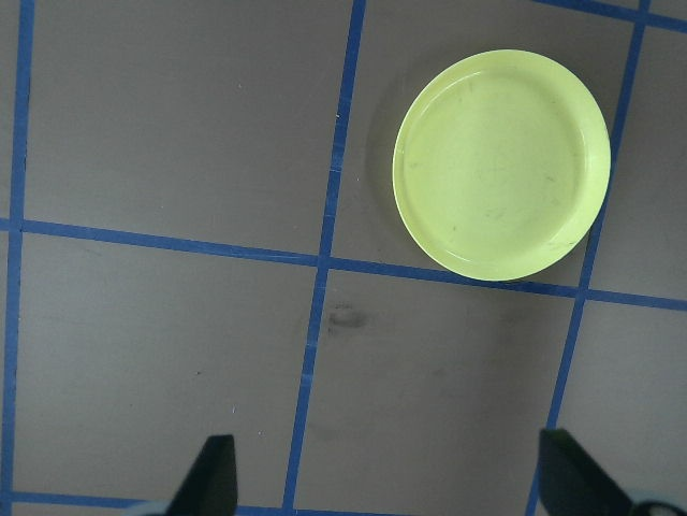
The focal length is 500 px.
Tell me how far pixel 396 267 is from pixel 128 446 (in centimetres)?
28.0

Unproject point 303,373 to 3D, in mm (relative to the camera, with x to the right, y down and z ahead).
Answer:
(-39, 102, 436)

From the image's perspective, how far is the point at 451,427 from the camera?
1.512 feet

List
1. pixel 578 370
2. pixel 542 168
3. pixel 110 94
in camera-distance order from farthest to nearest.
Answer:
pixel 578 370 > pixel 542 168 > pixel 110 94

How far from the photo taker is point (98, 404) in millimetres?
421

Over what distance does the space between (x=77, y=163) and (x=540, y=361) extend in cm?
42.9

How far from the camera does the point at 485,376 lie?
1.493 feet

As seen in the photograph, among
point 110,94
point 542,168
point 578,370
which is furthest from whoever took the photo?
point 578,370

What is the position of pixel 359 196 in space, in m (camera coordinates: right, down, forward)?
(0.009, -0.051, 0.413)

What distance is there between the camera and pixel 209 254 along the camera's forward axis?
1.339 feet

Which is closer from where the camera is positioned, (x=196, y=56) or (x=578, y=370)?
(x=196, y=56)

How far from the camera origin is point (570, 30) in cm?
40.6

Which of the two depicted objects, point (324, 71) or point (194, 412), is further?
point (194, 412)

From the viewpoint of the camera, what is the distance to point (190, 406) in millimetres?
430

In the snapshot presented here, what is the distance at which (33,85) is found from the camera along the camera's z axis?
14.61 inches

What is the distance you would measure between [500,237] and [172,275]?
0.914 ft

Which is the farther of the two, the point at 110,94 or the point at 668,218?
the point at 668,218

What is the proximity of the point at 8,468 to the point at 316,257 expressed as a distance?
0.321 metres

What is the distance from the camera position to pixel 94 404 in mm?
421

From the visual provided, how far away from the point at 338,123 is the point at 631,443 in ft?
1.367

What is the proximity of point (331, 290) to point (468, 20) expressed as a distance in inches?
9.67

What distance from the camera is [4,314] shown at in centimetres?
39.9

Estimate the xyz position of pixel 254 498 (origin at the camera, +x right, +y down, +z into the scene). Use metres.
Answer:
(-0.085, 0.220, 0.453)
